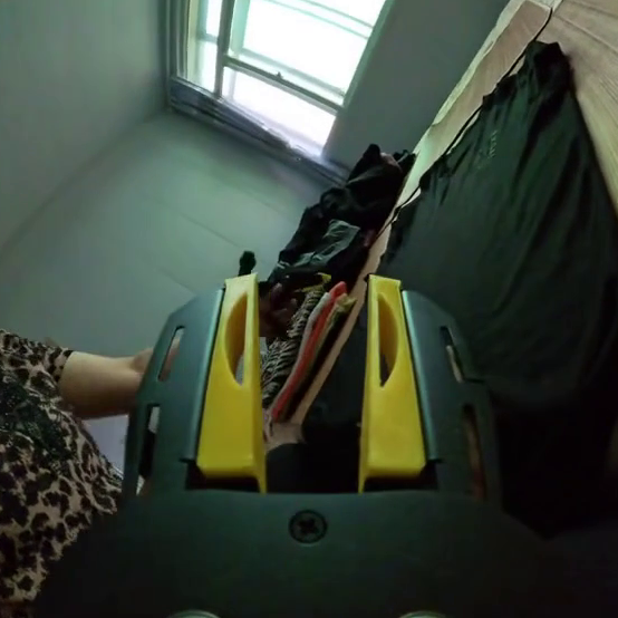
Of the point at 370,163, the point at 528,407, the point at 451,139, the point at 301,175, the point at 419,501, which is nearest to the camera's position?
the point at 419,501

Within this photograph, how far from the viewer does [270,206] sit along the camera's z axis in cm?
344.1

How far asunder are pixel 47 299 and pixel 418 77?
4.198 meters

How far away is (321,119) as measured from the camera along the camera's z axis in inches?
123.48

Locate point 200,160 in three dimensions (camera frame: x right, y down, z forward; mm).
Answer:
(-1368, -1835, 3485)

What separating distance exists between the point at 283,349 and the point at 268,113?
3457 mm

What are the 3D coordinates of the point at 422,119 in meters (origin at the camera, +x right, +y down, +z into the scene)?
(1.037, -1.723, 2.429)

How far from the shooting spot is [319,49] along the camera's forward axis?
2488mm

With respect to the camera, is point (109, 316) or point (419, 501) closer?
point (419, 501)

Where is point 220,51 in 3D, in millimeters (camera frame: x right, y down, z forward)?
(-1057, -2959, 2796)

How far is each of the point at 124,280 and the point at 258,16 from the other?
3.125 metres

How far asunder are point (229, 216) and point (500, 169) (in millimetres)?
3230

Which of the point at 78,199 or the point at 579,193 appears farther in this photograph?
the point at 78,199

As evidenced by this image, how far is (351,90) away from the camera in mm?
2590

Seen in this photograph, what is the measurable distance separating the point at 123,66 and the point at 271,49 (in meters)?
1.740

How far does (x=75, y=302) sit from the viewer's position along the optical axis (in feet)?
8.826

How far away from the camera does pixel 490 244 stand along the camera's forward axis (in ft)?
1.118

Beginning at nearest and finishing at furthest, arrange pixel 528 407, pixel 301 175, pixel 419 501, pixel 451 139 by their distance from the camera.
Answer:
pixel 419 501, pixel 528 407, pixel 451 139, pixel 301 175

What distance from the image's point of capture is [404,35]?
74.62 inches

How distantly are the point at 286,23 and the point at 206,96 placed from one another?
1.438m

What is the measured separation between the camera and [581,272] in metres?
0.176

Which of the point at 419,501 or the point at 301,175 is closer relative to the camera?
the point at 419,501

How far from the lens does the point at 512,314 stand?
23.9cm
